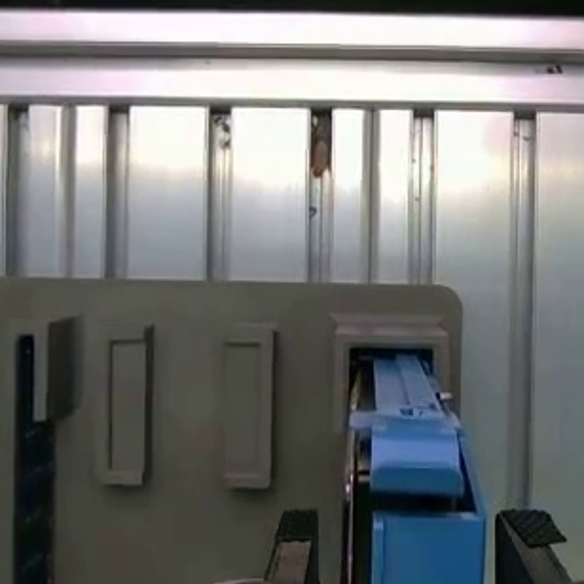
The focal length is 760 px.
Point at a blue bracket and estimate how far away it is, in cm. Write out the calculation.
Location: (427, 543)
Endpoints: (374, 512), (481, 503)
Span in the image = √((481 - 374)² + (512 - 503)²) = 107 px
Physical span ≈ 2.1 cm
Depth = focal length × physical span / span in the image = 760 × 2.1 / 107 = 14.9 cm
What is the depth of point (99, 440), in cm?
27.8
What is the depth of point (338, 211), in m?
0.297
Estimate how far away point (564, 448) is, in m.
0.297
